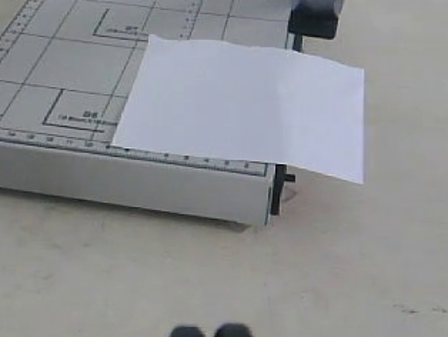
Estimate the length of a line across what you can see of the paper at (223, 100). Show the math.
Physical span ≈ 12.9 cm
Edge pixels: (133, 87), (363, 122)
Span in pixels = √((363 - 133)² + (122 - 87)²) = 233 px
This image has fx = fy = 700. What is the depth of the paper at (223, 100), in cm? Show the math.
Depth = focal length × physical span / span in pixels = 700 × 12.9 / 233 = 38.8 cm
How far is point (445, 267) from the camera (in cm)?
35.2
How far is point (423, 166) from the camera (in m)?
0.41
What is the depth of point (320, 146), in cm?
36.6
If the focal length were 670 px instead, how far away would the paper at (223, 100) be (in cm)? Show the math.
Depth = focal length × physical span / span in pixels = 670 × 12.9 / 233 = 37.1 cm
